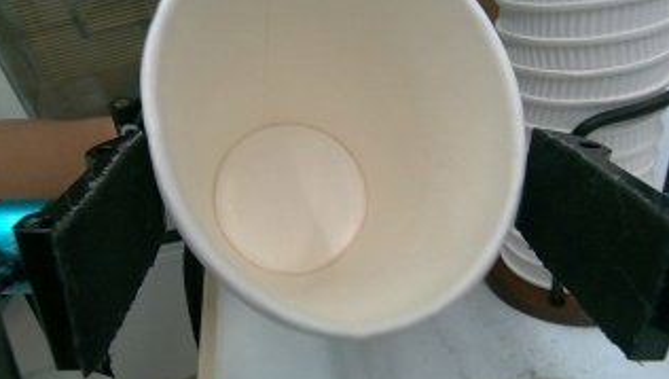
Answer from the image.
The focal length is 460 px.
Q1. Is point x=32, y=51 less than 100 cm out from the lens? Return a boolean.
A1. False

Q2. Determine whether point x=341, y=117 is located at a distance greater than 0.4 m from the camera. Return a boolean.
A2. False

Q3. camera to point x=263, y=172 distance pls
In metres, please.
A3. 0.160 m

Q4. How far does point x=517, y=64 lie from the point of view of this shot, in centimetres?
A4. 22.5 cm

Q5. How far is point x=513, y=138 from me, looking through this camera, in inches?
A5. 4.0 in

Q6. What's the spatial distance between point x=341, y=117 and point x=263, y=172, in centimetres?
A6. 3.3 cm

